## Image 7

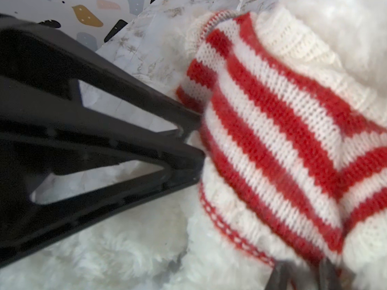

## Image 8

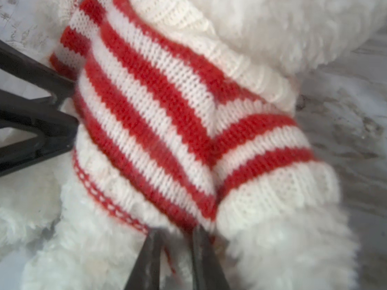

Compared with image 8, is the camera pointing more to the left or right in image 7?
left

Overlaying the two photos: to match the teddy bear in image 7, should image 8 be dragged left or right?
right

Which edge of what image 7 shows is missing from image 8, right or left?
left

